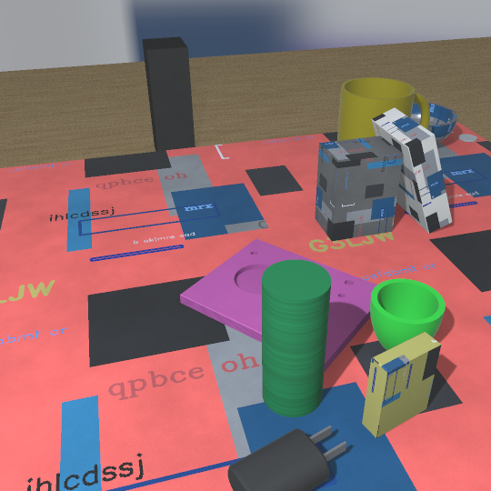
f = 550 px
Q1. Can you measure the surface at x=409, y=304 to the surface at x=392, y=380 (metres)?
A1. 0.107

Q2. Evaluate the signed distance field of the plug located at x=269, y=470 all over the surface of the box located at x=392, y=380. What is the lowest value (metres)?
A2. 0.023

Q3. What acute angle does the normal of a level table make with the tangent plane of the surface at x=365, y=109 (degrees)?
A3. 0

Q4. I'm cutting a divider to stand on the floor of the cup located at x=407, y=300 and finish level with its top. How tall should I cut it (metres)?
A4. 0.034

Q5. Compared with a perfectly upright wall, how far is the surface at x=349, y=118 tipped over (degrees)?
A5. 0

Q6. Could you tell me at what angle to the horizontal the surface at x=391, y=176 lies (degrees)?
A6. 90

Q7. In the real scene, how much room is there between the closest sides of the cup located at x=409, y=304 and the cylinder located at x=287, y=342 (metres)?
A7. 0.049

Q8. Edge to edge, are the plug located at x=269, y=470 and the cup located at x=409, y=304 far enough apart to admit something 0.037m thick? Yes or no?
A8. Yes

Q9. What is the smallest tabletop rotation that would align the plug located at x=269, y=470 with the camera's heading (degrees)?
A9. 59

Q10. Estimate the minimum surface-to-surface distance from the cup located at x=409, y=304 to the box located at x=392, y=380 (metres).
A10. 0.027

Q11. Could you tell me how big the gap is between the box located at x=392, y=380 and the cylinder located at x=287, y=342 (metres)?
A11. 0.028

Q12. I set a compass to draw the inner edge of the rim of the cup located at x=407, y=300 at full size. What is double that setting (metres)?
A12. 0.040

